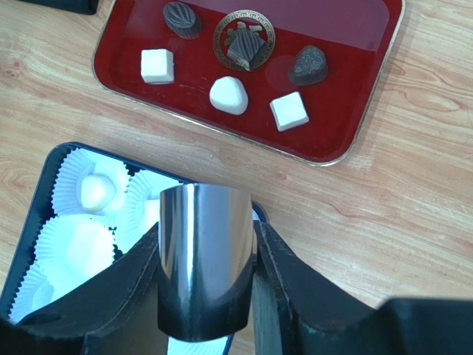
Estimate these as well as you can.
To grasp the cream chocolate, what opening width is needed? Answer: ~3.4 centimeters
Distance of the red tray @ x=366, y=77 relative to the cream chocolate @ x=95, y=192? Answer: ~25.0 centimeters
